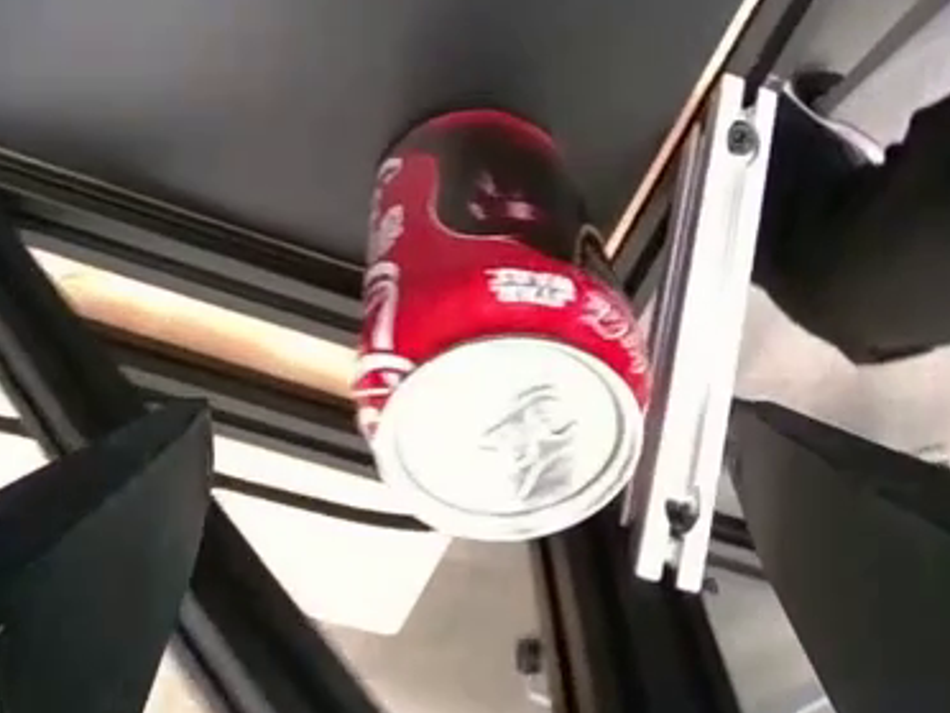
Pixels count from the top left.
depth to the red soda can:
16.9 cm
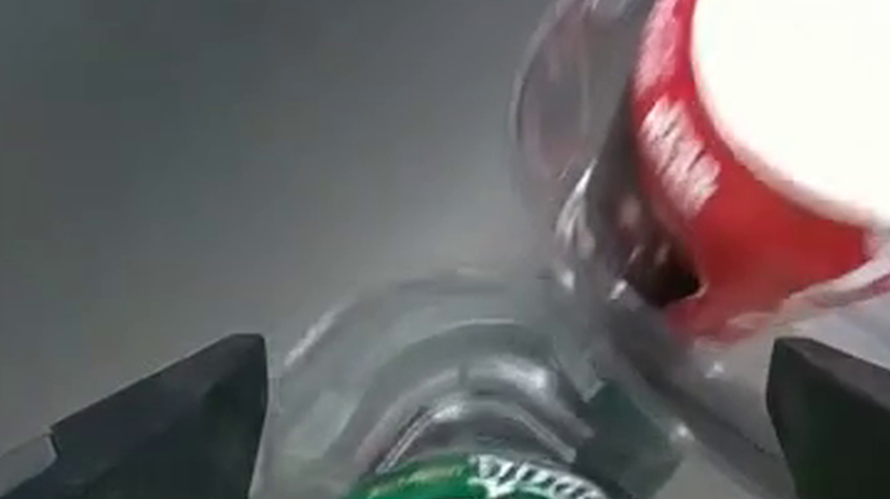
depth to the red can at (864, 97):
11.2 cm
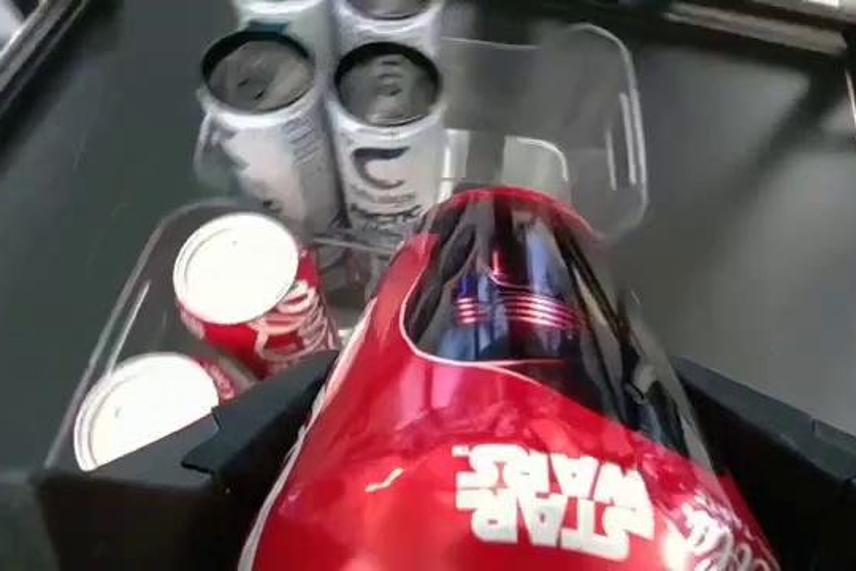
depth to the silver-white can at (385, 102):
24.4 cm
